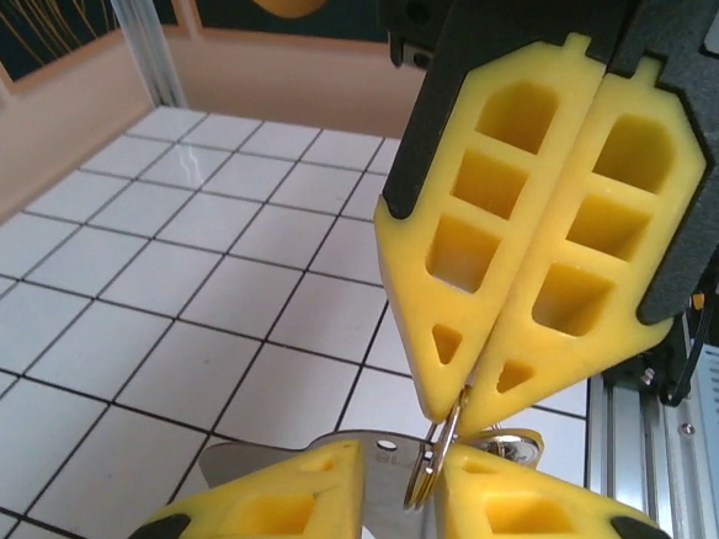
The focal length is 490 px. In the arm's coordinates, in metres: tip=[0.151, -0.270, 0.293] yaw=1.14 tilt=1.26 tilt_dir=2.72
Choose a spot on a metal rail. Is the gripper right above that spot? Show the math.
Metal rail: pixel (623, 447)
Spot straight below the gripper: below the picture
Error right in the picture ~ 0.179 m
Error up in the picture ~ 0.146 m
Picture right, in the arm's axes = (cos(yaw), sin(yaw)) = (cos(1.14), sin(1.14)) = (0.418, 0.909)
Picture up, in the arm's axes = (-sin(yaw), cos(yaw)) = (-0.909, 0.418)
Move = error right * picture right + error up * picture up = 0.179 * (0.418, 0.909) + 0.146 * (-0.909, 0.418) = (-0.058, 0.224) m
Target = tip + move = (0.151, -0.270) + (-0.058, 0.224) = (0.093, -0.046) m
Length of the move = sqrt((-0.058)**2 + 0.224**2) = 0.231 m
Lined up (within 0.02 m)? 0.231 >= 0.02, so no
